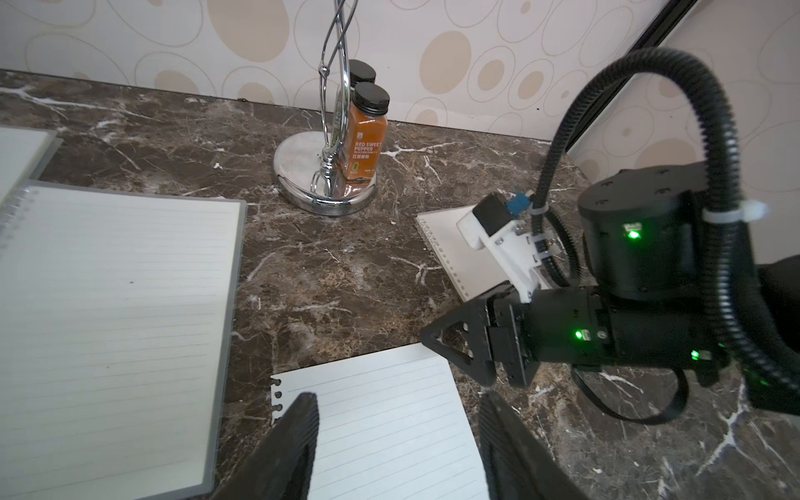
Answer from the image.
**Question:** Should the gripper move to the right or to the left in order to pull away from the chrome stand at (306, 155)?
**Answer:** right

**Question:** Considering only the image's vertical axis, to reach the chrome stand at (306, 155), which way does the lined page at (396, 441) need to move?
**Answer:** up

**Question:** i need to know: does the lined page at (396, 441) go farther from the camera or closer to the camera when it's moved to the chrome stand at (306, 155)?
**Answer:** farther

